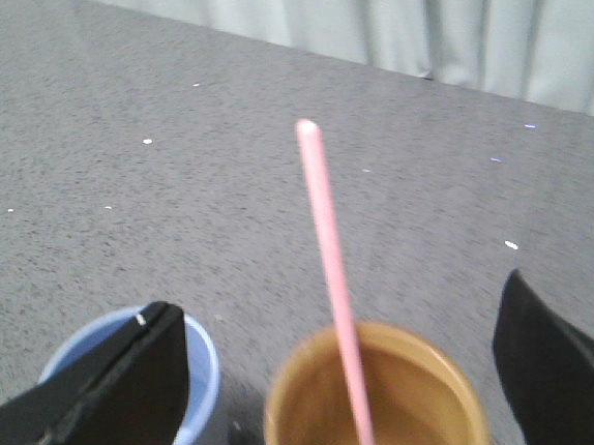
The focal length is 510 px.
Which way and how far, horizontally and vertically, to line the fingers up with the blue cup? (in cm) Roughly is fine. 6 cm to the left / 10 cm down
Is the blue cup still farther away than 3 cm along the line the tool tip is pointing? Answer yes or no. Yes
